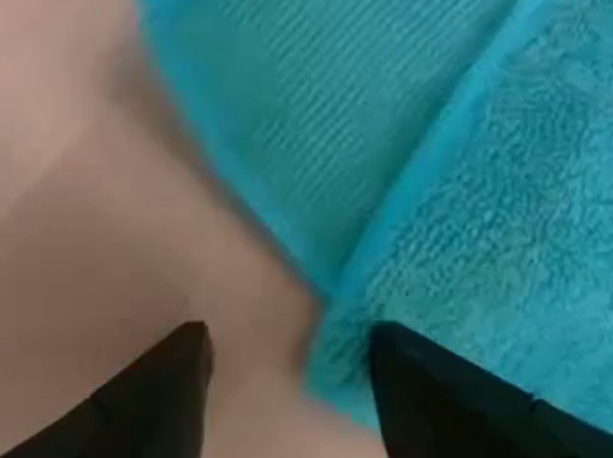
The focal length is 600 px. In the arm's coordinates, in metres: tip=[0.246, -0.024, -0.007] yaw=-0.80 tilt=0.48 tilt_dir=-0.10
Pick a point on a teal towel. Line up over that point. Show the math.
Teal towel: pixel (577, 236)
Where the gripper would land: (263, 348)
Gap right in the image ≈ 0.071 m
Gap up in the image ≈ 0.022 m
Image right, in the arm's axes = (cos(yaw), sin(yaw)) = (cos(-0.80), sin(-0.80)) = (0.697, -0.717)
Image up, in the arm's axes = (-sin(yaw), cos(yaw)) = (0.717, 0.697)
Move = gap right * image right + gap up * image up = 0.071 * (0.697, -0.717) + 0.022 * (0.717, 0.697) = (0.065, -0.036) m
Target = tip + move = (0.246, -0.024) + (0.065, -0.036) = (0.311, -0.060) m
Distance to move = sqrt(0.065^2 + (-0.036)^2) = 0.074 m
Already lined up (within 0.02 m)? 0.074 >= 0.02, so no
